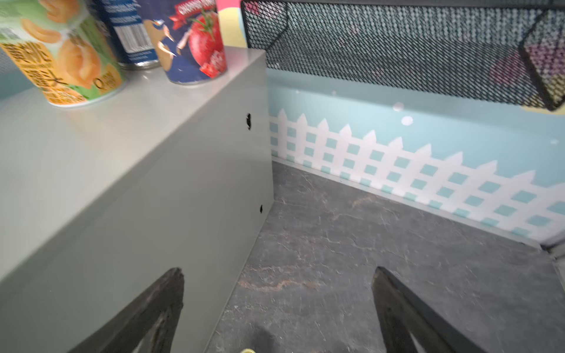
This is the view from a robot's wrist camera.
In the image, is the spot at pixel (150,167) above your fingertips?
yes
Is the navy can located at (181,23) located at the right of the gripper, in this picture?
no
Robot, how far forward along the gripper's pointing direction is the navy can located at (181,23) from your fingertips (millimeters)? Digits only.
159
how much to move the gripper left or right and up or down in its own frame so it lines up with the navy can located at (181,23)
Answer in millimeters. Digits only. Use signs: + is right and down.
-86, -117
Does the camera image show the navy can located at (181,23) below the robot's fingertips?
no
